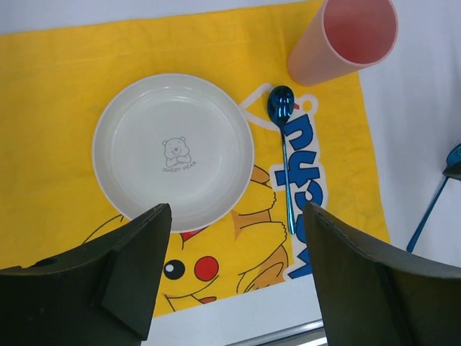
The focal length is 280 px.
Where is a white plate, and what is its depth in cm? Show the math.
Pixel: (173, 151)
Endpoints: (95, 129), (252, 172)
Size in the image = sqrt((252 - 95)^2 + (172 - 129)^2) = 163 px
Real size: about 19.9 cm
Distance from the camera = focal length * real size / size in the image = 280 * 19.9 / 163 = 34.2 cm
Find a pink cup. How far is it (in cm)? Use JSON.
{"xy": [346, 43], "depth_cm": 35.8}
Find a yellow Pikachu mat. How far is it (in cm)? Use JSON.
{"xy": [57, 87], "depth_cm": 34.6}
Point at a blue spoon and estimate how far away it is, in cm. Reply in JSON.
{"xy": [285, 166], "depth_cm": 40.3}
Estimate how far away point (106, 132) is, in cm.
34.3
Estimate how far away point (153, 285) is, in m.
0.120
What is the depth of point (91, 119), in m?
0.354
